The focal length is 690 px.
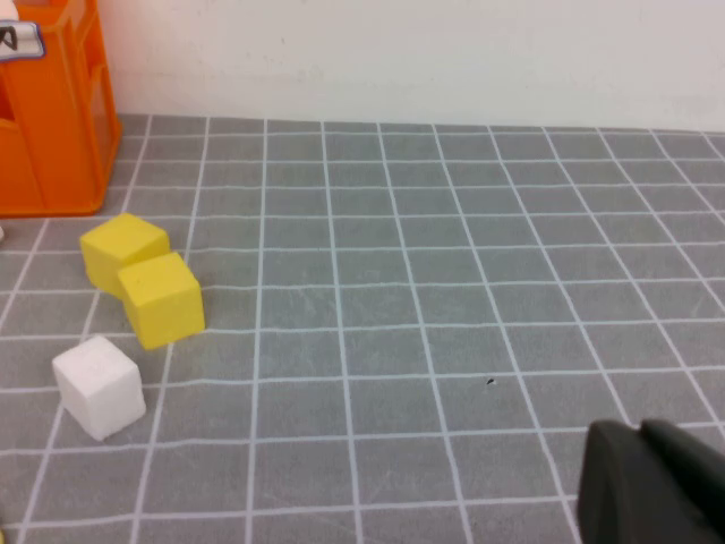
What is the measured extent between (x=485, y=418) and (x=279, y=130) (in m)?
0.35

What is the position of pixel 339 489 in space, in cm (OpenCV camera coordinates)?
(-1.0, 10.0, 34.2)

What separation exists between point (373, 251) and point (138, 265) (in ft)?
0.55

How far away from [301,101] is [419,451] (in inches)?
15.19

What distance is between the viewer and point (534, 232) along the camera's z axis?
20.84 inches

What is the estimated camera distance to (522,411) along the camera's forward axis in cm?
38.9

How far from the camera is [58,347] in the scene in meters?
0.40

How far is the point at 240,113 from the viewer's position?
2.095 ft

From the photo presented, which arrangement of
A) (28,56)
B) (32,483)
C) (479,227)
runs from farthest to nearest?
1. (479,227)
2. (28,56)
3. (32,483)

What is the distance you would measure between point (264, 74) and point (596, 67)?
0.30 meters

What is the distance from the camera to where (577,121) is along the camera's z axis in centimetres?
67.6

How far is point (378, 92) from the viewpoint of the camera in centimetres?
63.7

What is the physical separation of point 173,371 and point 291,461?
92 millimetres

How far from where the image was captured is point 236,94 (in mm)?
627

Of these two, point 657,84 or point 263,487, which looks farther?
point 657,84

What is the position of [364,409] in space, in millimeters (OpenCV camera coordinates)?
(2, 68, 382)

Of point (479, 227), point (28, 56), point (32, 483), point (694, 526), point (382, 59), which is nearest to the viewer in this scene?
point (694, 526)

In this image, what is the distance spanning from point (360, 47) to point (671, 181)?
29.7 centimetres

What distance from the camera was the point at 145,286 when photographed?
1.287ft

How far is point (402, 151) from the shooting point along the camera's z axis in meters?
0.61

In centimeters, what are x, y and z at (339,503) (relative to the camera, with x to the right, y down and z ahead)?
(-1.0, 10.5, 33.5)

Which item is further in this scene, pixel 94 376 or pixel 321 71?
pixel 321 71
